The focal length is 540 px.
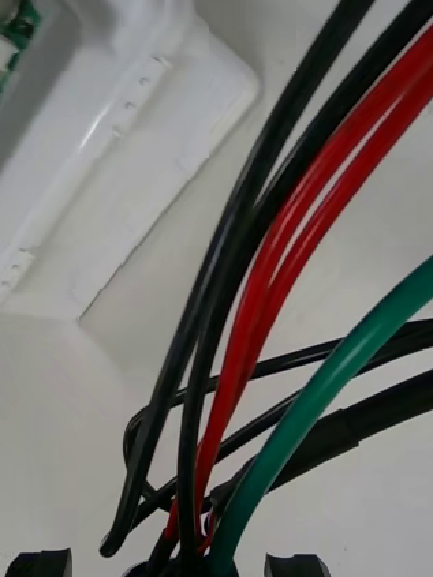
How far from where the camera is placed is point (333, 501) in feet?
0.910

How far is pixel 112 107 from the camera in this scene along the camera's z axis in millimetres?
306

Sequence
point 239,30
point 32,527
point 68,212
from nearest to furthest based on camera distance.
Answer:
point 68,212, point 239,30, point 32,527

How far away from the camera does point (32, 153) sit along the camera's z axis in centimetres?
30.4

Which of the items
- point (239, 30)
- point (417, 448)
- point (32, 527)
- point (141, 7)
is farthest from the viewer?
point (32, 527)

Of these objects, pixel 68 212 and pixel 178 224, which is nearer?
pixel 68 212

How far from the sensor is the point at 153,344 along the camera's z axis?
37.7 cm

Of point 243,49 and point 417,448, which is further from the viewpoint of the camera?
point 243,49

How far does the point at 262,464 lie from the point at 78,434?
1.173 feet

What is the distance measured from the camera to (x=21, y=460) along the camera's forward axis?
0.452 m

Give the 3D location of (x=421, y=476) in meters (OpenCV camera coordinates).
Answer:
(0.098, 0.090, 0.254)

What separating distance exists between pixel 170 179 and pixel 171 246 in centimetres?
4.6

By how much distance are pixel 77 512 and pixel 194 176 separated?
26.8 centimetres

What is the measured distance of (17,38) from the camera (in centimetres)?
31.9

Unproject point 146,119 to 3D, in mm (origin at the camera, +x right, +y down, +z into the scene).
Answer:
(-42, -101, 328)

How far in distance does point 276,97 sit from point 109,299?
0.187 meters

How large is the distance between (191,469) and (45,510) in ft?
1.278

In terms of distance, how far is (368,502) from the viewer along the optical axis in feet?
0.875

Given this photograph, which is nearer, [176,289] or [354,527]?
[354,527]

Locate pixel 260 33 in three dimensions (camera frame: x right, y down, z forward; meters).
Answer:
(0.028, -0.169, 0.371)

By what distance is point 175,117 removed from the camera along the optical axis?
0.340 meters

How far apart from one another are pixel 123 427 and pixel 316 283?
0.578ft

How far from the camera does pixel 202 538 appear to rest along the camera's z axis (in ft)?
0.296
